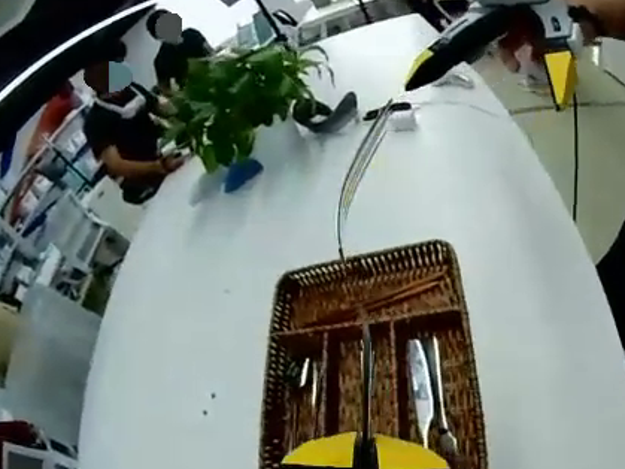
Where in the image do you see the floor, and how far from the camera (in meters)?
(612, 178), 0.998 meters

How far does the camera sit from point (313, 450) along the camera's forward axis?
0.083 metres

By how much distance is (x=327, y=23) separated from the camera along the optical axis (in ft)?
9.063

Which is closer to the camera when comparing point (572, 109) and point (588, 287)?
point (588, 287)

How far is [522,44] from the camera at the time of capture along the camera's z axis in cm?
22.2

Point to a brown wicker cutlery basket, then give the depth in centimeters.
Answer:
(373,257), 41.2 centimeters

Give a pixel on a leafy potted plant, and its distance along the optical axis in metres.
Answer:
(239, 96), 0.577 metres

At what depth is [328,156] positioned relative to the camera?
27.49 inches

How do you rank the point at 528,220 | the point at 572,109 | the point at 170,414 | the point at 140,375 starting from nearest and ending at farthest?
the point at 528,220, the point at 170,414, the point at 140,375, the point at 572,109

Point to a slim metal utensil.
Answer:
(348, 200)

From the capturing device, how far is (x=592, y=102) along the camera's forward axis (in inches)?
51.83

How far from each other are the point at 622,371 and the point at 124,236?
3004 millimetres

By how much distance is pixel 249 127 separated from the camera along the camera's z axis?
25.48 inches

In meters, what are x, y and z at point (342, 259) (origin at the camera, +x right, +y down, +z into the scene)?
(0.040, 0.034, 0.426)

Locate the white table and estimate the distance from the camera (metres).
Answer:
[202, 312], 0.577 metres

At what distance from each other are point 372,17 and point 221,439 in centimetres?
325.9

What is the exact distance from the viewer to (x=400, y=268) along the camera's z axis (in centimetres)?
41.5

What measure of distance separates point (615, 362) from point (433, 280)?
26.6 centimetres

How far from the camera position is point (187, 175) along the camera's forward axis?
107.1cm

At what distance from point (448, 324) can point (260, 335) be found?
0.288 meters

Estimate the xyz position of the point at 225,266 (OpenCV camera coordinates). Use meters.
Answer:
(-0.178, 0.061, 0.625)

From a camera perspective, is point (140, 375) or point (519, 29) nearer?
point (519, 29)
